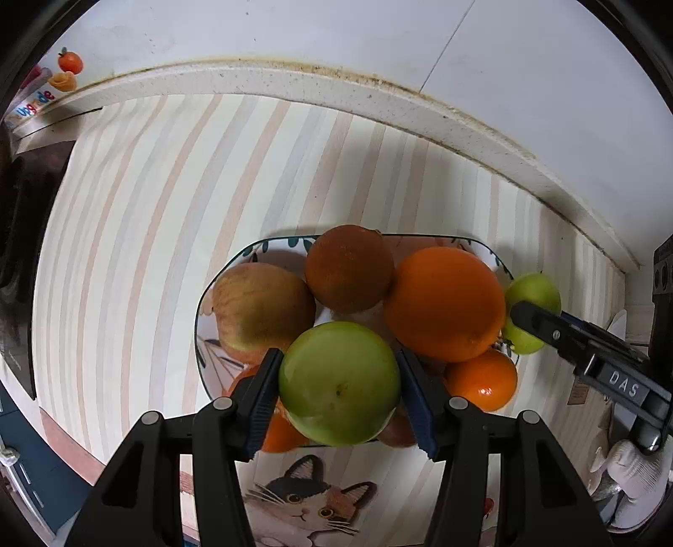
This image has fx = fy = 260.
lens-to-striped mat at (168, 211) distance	195 mm
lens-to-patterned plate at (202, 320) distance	168 mm
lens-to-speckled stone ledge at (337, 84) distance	183 mm
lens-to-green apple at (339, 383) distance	83 mm
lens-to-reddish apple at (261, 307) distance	133 mm
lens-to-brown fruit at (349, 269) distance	140 mm
